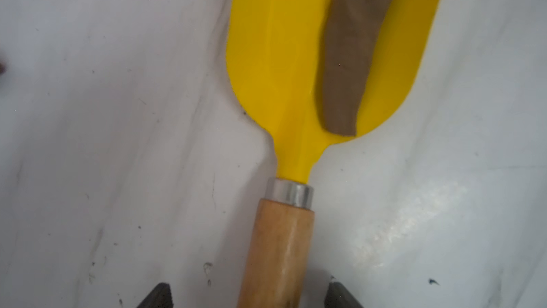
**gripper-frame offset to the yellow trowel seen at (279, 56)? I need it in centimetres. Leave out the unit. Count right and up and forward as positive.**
[+1.1, +8.4, +3.0]

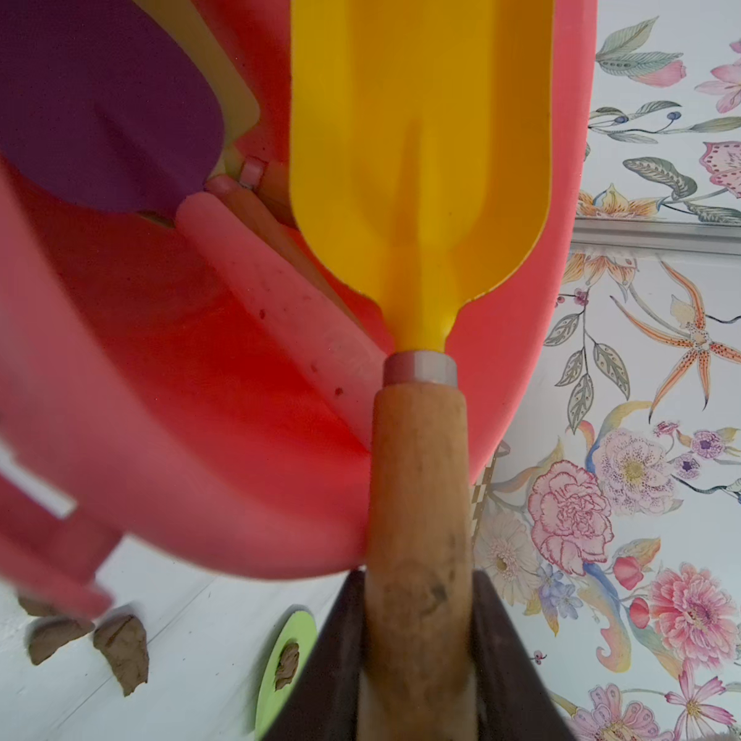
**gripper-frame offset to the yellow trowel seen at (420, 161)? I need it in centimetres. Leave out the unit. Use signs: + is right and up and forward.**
[+0.1, +8.3, +5.2]

